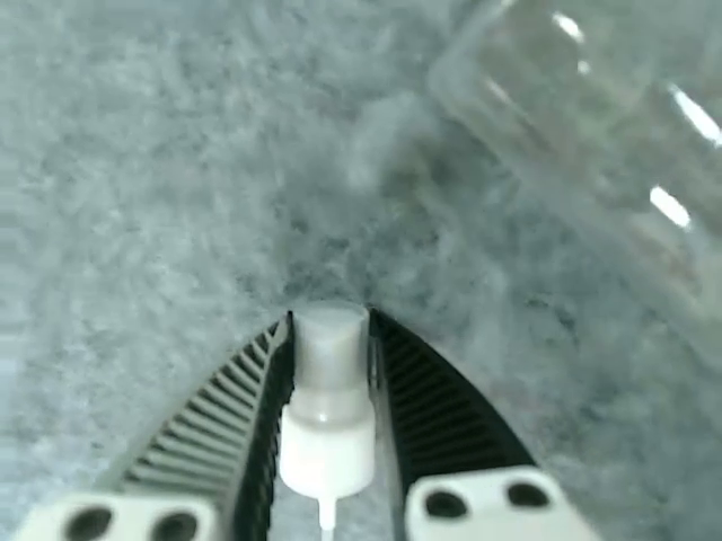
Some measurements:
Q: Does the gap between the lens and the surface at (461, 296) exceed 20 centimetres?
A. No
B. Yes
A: A
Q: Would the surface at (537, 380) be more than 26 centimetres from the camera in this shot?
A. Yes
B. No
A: B
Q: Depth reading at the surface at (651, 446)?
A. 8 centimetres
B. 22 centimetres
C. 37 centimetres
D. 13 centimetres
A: D
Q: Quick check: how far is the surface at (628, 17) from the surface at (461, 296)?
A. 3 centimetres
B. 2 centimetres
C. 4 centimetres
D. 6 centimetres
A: D
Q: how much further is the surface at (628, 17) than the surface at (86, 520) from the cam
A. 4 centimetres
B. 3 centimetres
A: B
